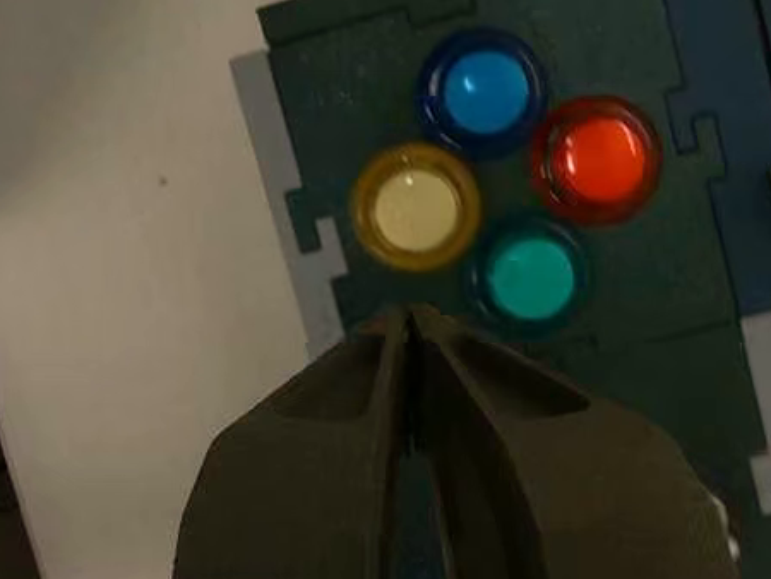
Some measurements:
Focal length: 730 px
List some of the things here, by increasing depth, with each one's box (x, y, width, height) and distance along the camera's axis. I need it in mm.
- blue push button: [442, 50, 89, 85], 176 mm
- red push button: [531, 98, 130, 125], 177 mm
- green push button: [487, 235, 90, 87], 180 mm
- yellow push button: [351, 144, 129, 127], 181 mm

